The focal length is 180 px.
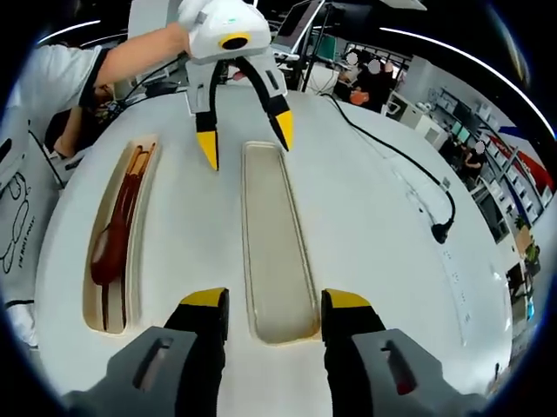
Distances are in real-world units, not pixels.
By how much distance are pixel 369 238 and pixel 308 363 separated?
14.6cm

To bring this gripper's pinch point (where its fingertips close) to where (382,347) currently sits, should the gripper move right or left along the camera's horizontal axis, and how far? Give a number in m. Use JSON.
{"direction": "right", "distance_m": 0.027}

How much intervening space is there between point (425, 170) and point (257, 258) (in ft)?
1.027

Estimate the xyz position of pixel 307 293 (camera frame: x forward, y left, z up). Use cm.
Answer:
(13.9, -2.6, -7.1)

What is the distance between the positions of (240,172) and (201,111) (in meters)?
0.085

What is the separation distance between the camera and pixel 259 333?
0.113 m

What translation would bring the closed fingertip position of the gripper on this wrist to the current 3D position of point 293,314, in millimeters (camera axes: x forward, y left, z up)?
(-2, -2, -29)

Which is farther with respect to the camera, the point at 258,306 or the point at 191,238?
the point at 191,238

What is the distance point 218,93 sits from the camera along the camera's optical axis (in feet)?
1.251

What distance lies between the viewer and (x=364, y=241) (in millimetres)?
184

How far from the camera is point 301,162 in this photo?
247 mm

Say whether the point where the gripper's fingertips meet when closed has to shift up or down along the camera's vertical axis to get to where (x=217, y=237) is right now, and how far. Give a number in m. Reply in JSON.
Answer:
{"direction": "up", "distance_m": 0.029}

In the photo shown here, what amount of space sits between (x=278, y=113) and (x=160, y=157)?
0.163 m

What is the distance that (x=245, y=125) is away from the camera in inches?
11.29

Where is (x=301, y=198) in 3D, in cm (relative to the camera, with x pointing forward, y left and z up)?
(20.5, -2.8, 1.1)

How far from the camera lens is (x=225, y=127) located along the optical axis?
27.4cm

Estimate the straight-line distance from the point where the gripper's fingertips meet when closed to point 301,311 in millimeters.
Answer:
29

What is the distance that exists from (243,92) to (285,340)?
0.509 meters

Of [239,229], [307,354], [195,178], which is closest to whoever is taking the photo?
[307,354]

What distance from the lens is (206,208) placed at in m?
0.171

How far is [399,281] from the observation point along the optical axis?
0.521 ft

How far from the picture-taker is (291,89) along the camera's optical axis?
23.63 inches

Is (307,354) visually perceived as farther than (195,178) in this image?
No

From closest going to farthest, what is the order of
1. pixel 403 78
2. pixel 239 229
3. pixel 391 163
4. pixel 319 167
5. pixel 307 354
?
pixel 307 354 < pixel 239 229 < pixel 319 167 < pixel 391 163 < pixel 403 78

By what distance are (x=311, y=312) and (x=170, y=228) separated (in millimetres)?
144

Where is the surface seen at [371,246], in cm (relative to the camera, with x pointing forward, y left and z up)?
(18.2, -10.5, -4.3)

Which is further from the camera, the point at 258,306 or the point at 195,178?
the point at 195,178
